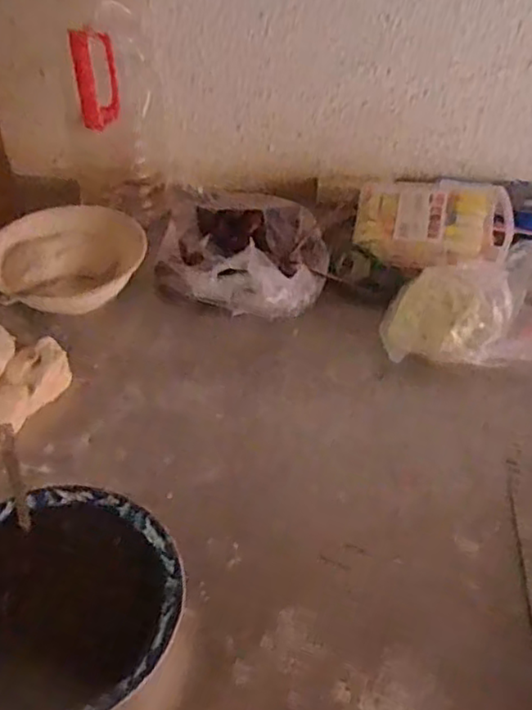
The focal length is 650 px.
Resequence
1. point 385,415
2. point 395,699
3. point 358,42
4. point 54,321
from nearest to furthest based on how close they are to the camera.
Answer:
point 395,699 < point 385,415 < point 54,321 < point 358,42

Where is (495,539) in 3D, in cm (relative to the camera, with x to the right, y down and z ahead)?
(18.5, 14.9, 51.7)

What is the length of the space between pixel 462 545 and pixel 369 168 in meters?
0.54

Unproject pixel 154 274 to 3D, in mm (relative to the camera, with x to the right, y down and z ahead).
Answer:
(-126, -88, 749)

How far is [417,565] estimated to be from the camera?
1.638 feet

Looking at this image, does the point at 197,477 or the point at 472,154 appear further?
the point at 472,154

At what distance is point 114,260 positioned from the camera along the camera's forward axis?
28.84 inches

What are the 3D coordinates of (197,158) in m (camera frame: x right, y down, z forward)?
(-0.088, -0.248, 0.871)

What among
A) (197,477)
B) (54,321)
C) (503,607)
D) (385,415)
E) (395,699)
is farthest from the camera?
(54,321)

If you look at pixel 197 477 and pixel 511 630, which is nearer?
pixel 511 630

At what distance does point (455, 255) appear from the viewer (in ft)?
2.46

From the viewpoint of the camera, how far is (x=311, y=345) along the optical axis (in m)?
0.68

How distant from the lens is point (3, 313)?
0.72m

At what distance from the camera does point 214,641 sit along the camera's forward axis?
1.460 feet

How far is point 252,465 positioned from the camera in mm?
560

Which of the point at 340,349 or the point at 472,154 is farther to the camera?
the point at 472,154

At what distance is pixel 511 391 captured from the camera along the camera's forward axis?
2.122 ft

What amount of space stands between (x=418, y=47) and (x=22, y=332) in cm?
55.0

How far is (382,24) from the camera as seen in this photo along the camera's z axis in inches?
30.75

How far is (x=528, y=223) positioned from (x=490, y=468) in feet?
1.16

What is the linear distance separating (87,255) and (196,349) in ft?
0.54

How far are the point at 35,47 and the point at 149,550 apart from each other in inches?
26.21

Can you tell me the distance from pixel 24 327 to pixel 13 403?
5.94 inches
